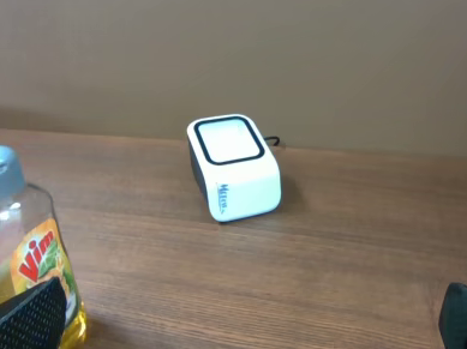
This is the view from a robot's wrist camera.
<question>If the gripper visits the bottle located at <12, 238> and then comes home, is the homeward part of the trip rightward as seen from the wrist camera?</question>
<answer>yes</answer>
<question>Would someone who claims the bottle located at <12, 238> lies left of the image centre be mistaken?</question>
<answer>no</answer>
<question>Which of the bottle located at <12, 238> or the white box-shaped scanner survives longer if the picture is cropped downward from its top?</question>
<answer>the bottle</answer>
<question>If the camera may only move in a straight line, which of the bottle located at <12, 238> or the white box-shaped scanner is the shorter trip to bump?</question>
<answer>the bottle</answer>
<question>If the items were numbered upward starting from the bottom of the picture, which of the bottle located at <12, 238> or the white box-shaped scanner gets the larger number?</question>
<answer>the white box-shaped scanner</answer>
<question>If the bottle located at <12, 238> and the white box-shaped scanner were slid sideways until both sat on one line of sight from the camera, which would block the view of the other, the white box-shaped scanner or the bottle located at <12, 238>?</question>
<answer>the bottle</answer>
